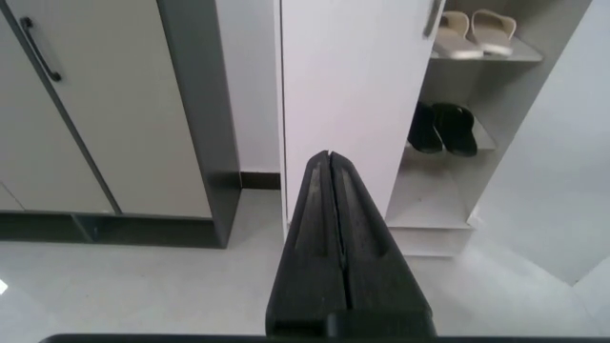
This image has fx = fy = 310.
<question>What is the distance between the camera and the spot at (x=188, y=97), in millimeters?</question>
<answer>Its depth is about 566 mm.</answer>
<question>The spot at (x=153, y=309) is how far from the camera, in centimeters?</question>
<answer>74.9 cm or so.</answer>
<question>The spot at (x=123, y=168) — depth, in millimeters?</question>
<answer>Depth: 675 mm.</answer>
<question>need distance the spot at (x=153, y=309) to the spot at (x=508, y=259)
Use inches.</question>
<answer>Roughly 36.4 in in a straight line.</answer>
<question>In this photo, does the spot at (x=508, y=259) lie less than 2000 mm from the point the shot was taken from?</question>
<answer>Yes.</answer>
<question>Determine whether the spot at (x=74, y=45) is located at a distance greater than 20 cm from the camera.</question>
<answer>Yes.</answer>
